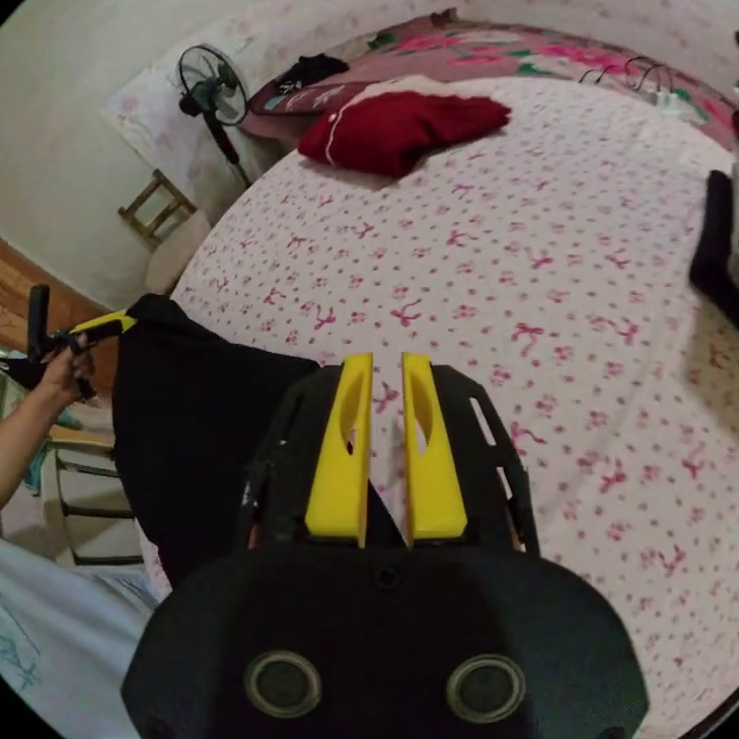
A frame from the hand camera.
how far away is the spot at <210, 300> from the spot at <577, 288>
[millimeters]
523 mm

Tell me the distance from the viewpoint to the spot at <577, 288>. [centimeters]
23.8 cm

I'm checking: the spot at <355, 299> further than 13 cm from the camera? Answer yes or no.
yes

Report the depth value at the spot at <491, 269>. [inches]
11.0 in

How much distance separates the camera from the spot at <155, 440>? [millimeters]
336 mm

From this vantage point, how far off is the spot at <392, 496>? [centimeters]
24.1 cm

